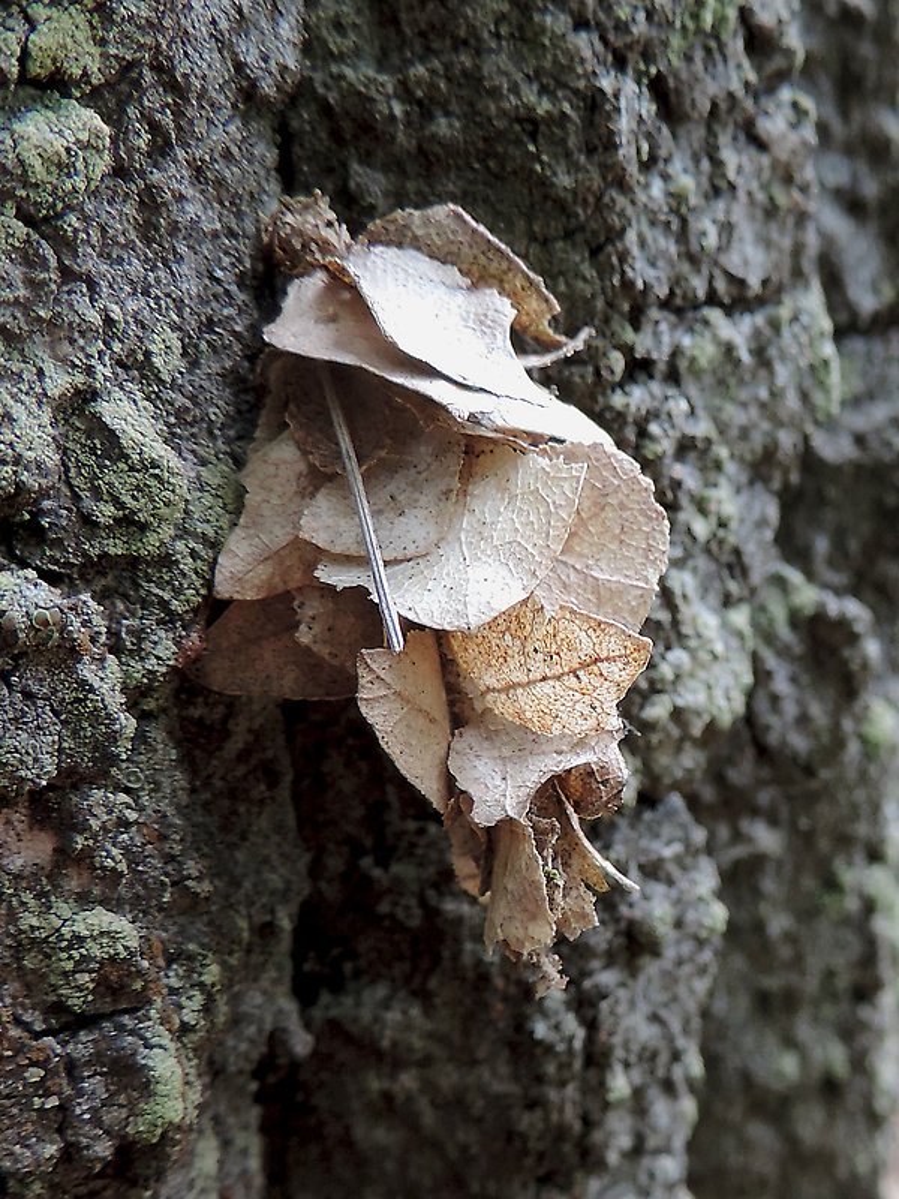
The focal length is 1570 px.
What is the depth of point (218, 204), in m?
0.10
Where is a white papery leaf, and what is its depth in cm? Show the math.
Pixel: (481, 541)
Endpoints: (397, 607), (580, 466)
Apparent span = √((580 − 397)² + (607 − 466)²) = 231 px
Real span ≈ 1.4 cm
Depth = focal length × real span / apparent span = 1570 × 1.4 / 231 = 9.5 cm
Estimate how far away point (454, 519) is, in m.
0.10
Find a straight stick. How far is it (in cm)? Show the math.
Pixel: (361, 513)
Endpoints: (322, 363), (400, 651)
Apparent span = √((400 − 322)² + (651 − 363)²) = 298 px
Real span ≈ 1.8 cm
Depth = focal length × real span / apparent span = 1570 × 1.8 / 298 = 9.5 cm
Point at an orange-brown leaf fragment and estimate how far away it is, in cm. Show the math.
Pixel: (552, 667)
Endpoints: (453, 655), (636, 676)
Apparent span = √((636 − 453)² + (676 − 655)²) = 184 px
Real span ≈ 1.1 cm
Depth = focal length × real span / apparent span = 1570 × 1.1 / 184 = 9.4 cm
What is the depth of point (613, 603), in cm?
9.7
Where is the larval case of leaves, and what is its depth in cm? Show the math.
Pixel: (450, 543)
Endpoints: (318, 195), (558, 980)
Apparent span = √((558 − 318)² + (980 − 195)²) = 821 px
Real span ≈ 5.1 cm
Depth = focal length × real span / apparent span = 1570 × 5.1 / 821 = 9.8 cm
